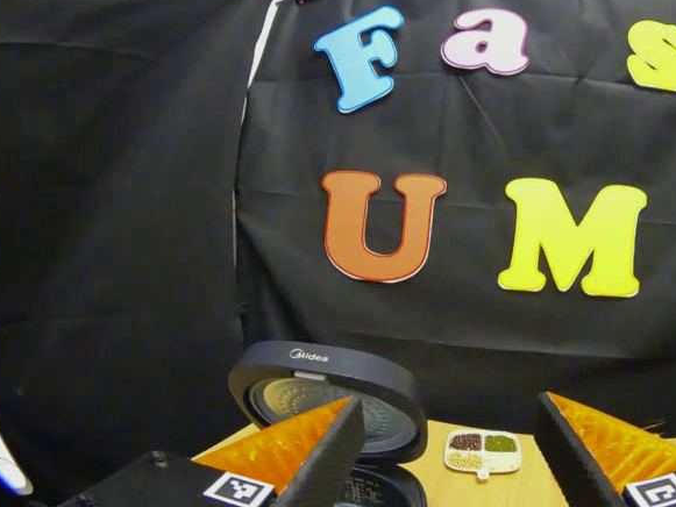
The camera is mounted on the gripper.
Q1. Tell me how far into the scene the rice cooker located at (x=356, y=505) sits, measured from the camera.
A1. Depth: 425 millimetres.

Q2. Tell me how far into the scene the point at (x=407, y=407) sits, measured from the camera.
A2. Depth: 323 millimetres.

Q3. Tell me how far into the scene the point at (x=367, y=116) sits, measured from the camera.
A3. Depth: 909 millimetres.

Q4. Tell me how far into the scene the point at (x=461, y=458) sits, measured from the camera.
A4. Depth: 576 millimetres.

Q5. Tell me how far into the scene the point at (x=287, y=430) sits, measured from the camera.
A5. Depth: 120 millimetres.

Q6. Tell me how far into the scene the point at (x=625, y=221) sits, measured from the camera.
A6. Depth: 629 millimetres.

